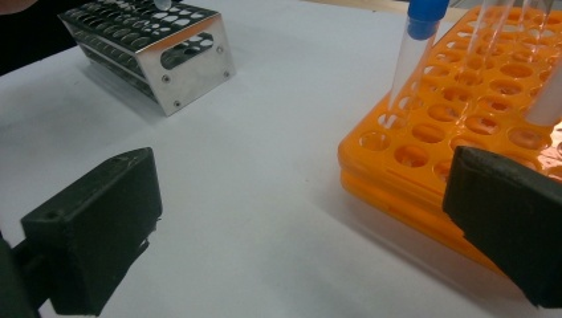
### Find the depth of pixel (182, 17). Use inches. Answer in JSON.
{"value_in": 12.0}

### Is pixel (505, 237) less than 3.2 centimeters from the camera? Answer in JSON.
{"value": false}

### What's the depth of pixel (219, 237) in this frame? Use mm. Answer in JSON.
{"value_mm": 198}

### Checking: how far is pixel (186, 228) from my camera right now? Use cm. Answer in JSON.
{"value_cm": 20.7}

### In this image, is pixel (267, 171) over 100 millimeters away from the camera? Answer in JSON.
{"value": true}

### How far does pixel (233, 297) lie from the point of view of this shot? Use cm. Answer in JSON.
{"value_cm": 16.8}

